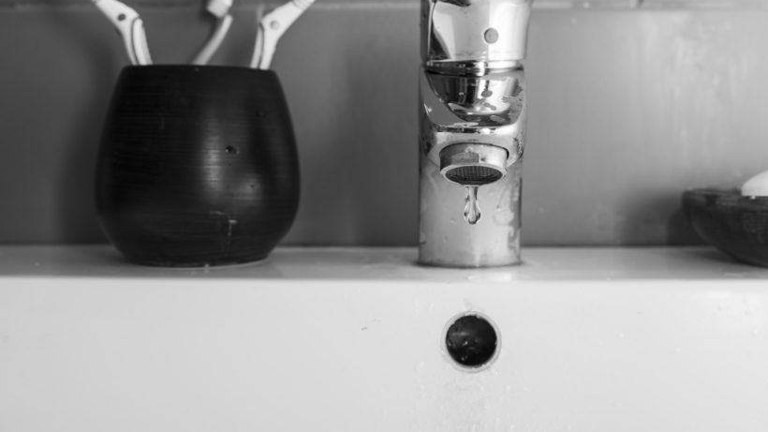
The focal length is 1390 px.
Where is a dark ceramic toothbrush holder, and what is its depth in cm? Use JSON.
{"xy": [196, 166], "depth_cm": 64.6}
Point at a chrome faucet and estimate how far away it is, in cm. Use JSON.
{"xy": [475, 114], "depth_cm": 63.0}
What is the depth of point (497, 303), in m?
0.594
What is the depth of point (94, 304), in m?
0.595
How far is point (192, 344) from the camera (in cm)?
58.7
